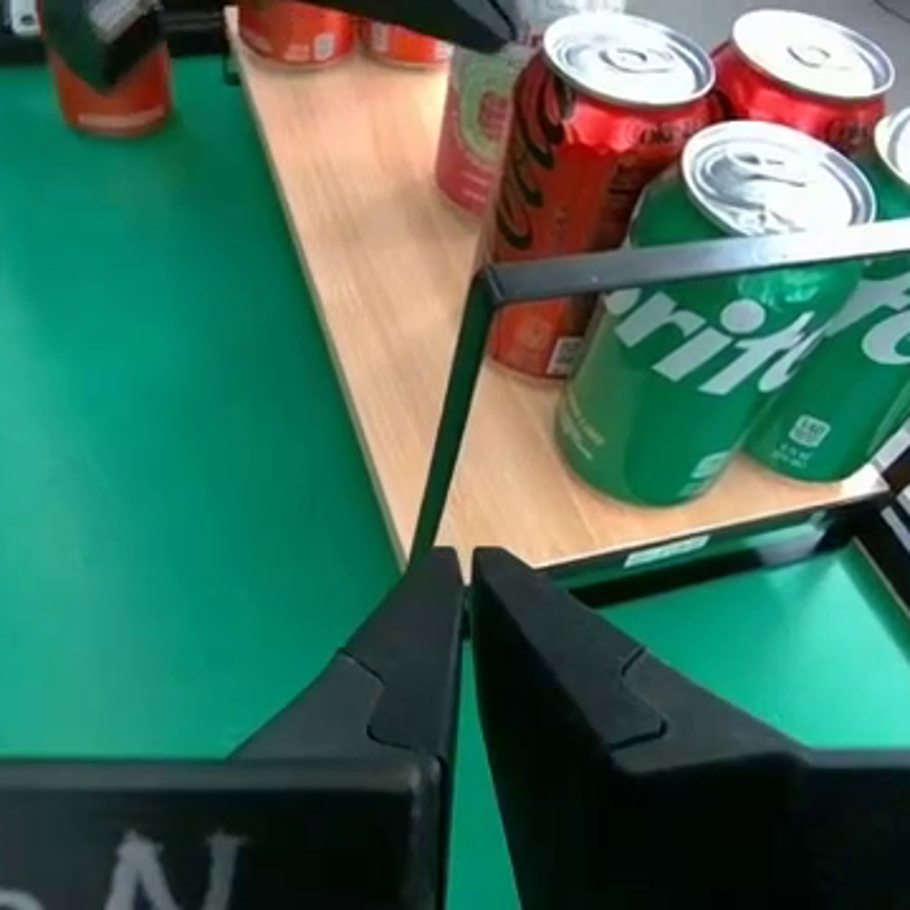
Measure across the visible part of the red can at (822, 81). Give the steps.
Physical span ~ 5.5 cm
Edge pixels: (717, 49), (883, 101)
Span in pixels = sqrt((883 - 717)**2 + (101 - 49)**2) = 174 px
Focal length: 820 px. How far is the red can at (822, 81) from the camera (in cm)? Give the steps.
Distance = focal length * physical span / span in pixels = 820 * 5.5 / 174 = 25.9 cm
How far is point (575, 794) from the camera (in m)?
0.067
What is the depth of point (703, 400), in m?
0.241
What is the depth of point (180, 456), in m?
0.344
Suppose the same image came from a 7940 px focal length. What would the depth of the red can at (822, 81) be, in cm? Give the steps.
Distance = focal length * physical span / span in pixels = 7940 * 5.5 / 174 = 251.0 cm
